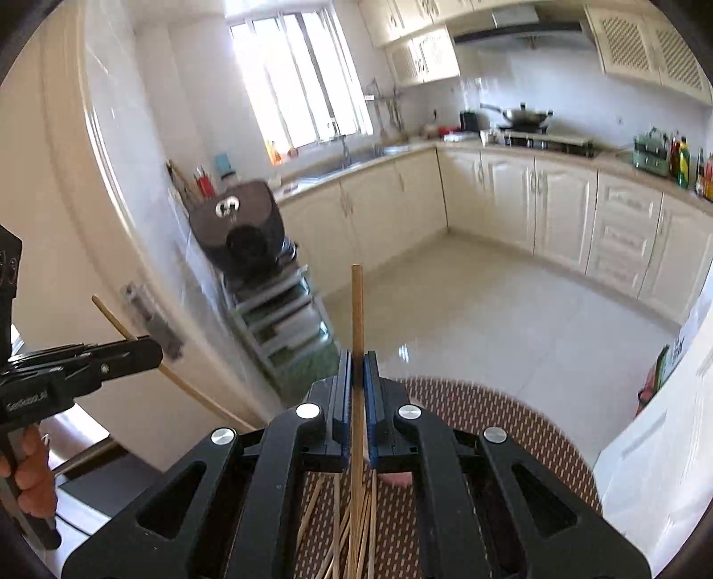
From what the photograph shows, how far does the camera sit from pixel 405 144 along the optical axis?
2.028 m

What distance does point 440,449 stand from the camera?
0.061 metres

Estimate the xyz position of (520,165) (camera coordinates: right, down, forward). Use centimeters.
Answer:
(98.2, -74.5, 130.7)

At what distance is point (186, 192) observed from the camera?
1.146 metres

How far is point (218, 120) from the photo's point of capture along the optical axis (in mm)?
1426

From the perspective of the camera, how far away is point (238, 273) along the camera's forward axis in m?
0.813

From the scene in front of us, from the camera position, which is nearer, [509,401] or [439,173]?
[509,401]

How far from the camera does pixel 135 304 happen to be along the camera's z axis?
0.294 meters

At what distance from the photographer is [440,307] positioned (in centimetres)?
151.8

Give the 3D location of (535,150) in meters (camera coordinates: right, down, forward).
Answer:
(1.026, -0.797, 1.176)

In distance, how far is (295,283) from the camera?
2.995 ft

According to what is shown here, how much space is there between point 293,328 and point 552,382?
44.44 inches

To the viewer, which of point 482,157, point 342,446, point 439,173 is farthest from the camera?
point 439,173

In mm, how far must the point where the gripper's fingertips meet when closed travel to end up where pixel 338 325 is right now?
1495

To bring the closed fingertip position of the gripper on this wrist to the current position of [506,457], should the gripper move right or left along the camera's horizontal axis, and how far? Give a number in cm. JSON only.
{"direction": "right", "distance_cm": 3.8}

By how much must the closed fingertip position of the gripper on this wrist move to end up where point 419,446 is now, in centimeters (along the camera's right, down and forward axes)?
(1.6, 0.7, -6.4)

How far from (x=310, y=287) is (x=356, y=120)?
1858 millimetres

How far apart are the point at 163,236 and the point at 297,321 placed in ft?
1.940

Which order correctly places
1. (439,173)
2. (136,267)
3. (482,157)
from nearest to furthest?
(136,267), (482,157), (439,173)

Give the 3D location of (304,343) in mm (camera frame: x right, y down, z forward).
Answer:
(-211, 216, 1083)

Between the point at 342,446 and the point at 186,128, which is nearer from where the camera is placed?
the point at 342,446

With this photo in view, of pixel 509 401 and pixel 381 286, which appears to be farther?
pixel 381 286

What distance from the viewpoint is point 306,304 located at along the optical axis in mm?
1008

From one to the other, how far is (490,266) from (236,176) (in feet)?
5.940

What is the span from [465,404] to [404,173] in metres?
1.697

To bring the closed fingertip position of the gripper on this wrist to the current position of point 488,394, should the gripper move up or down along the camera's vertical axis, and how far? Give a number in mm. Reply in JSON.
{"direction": "down", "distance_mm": 121}

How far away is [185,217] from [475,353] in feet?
4.870
